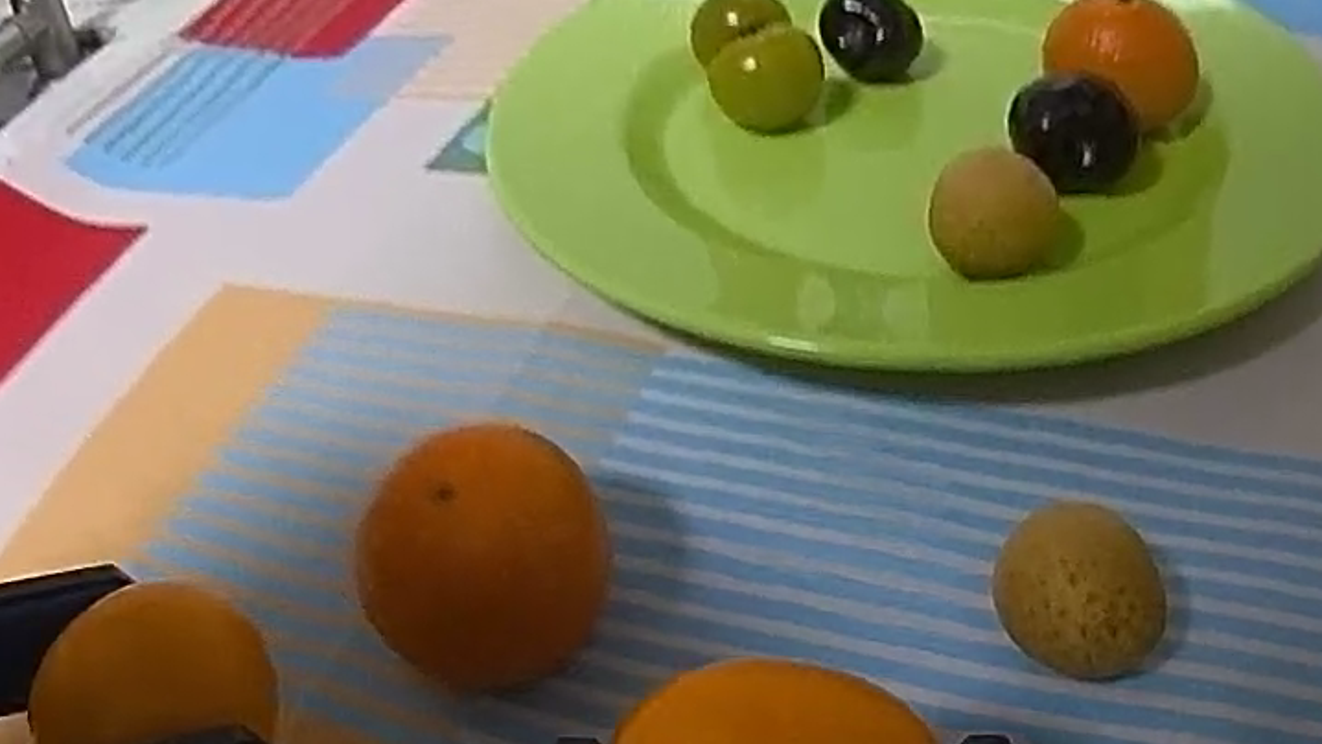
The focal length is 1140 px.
To grasp the small yellow fruit at column 1074, row 581, what opening width is needed?
A) 10 millimetres
B) 16 millimetres
C) 26 millimetres
Answer: C
Could you estimate how far the green plate is from the camera?
A) 514 millimetres
B) 176 millimetres
C) 252 millimetres
D) 360 millimetres
Answer: C
the depth at the small yellow fruit at column 1074, row 581?
A) 300 millimetres
B) 163 millimetres
C) 88 millimetres
Answer: B
